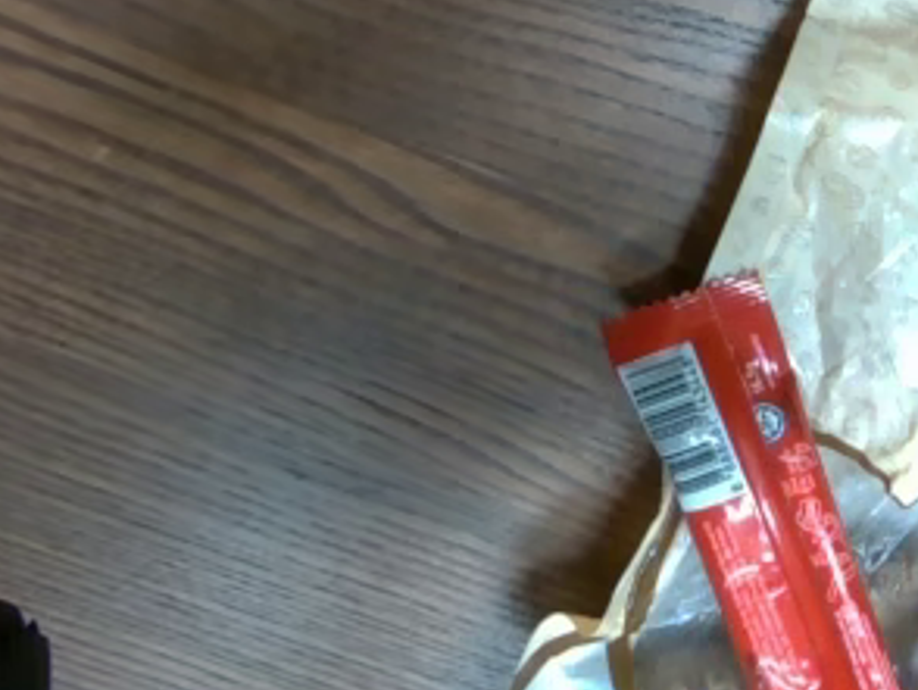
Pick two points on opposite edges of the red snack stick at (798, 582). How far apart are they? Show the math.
Real size ≈ 2.7 cm
Edge pixels: (725, 611), (853, 562)
Size in the image = √((853 - 725)² + (611 - 562)²) = 137 px
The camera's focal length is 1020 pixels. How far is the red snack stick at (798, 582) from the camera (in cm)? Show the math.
Distance = focal length · real size / size in the image = 1020 · 2.7 / 137 = 20.1 cm
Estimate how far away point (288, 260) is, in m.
0.217
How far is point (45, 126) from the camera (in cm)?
20.9
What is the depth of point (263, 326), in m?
0.221
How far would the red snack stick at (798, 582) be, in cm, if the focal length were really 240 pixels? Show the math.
Distance = focal length · real size / size in the image = 240 · 2.7 / 137 = 4.7 cm
